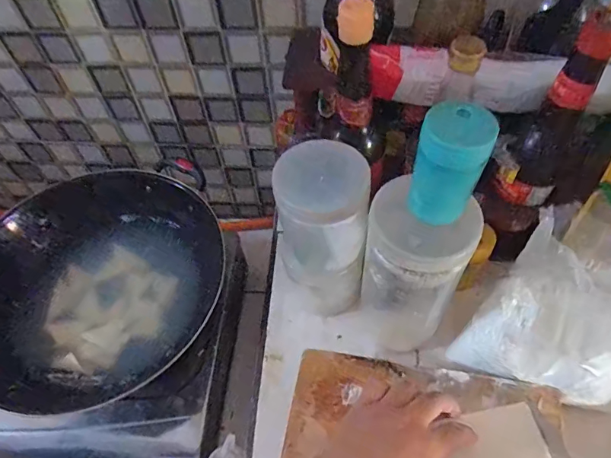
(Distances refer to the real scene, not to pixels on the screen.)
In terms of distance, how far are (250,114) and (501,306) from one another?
43.6 centimetres

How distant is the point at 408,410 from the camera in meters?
0.37

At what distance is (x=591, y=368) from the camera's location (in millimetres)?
396

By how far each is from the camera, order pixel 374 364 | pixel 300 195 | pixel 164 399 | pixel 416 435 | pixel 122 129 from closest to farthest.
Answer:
pixel 416 435
pixel 300 195
pixel 374 364
pixel 164 399
pixel 122 129

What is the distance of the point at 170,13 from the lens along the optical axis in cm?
54.4

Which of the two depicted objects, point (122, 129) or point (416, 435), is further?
point (122, 129)

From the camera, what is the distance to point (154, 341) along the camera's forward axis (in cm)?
64.1

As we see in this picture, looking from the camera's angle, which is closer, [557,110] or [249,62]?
[557,110]

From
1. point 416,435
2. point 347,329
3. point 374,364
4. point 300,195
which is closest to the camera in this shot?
point 416,435

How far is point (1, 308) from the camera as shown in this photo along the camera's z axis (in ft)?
1.88

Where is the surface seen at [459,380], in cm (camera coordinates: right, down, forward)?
(15.0, 14.7, 43.2)

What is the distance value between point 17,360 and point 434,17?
638 millimetres

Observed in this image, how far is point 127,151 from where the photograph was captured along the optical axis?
2.448ft

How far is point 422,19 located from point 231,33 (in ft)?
0.77

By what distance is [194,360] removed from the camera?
0.60m

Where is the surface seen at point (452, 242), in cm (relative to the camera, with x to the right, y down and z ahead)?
(11.4, 1.0, 34.4)

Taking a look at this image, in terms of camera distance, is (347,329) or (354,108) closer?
(354,108)

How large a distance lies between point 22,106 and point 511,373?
0.78 metres

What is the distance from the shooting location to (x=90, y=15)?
0.55 metres

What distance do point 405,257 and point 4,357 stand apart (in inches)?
20.35

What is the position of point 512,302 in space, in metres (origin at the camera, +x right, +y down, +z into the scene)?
(0.199, 0.071, 0.426)

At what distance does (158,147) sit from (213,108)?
136 millimetres

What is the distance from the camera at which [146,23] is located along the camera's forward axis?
56.3cm
